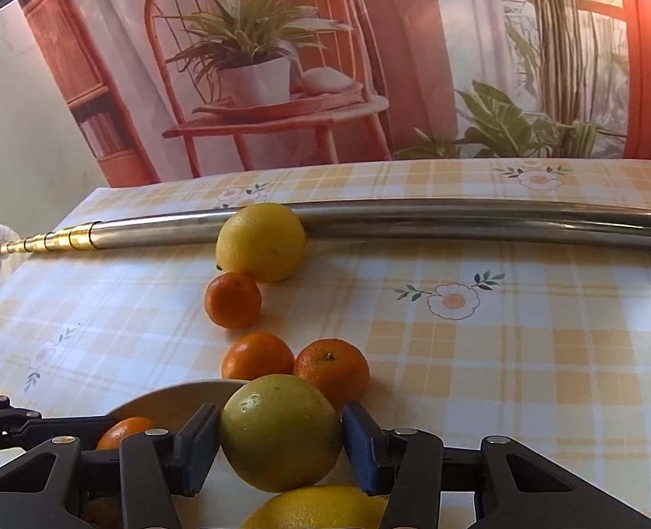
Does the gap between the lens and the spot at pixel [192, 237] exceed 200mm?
yes
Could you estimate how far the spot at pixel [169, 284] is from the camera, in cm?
32.6
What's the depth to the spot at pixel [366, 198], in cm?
35.9
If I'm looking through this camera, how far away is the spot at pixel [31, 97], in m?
0.950
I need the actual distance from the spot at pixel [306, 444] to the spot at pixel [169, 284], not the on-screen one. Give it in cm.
24.4
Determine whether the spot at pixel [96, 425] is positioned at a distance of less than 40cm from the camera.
yes
